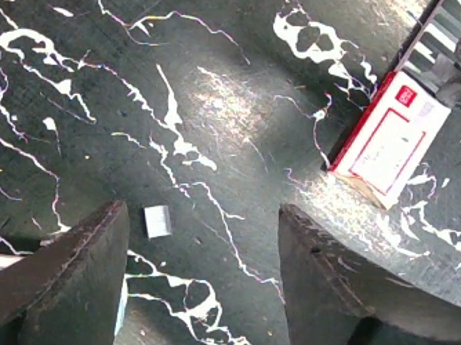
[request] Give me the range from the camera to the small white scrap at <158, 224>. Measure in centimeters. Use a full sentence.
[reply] The small white scrap at <158, 224> appears at a camera distance of 29.2 cm.
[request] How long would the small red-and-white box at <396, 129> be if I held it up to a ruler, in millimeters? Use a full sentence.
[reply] The true length of the small red-and-white box at <396, 129>, not its pixel size, is 68 mm.
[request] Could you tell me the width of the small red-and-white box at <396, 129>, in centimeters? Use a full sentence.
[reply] The small red-and-white box at <396, 129> measures 4.1 cm across.
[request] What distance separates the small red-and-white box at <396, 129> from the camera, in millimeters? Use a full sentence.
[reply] The camera sees the small red-and-white box at <396, 129> at a depth of 298 mm.
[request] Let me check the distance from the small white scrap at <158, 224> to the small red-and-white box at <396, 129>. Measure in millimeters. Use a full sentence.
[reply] The distance of the small white scrap at <158, 224> from the small red-and-white box at <396, 129> is about 142 mm.
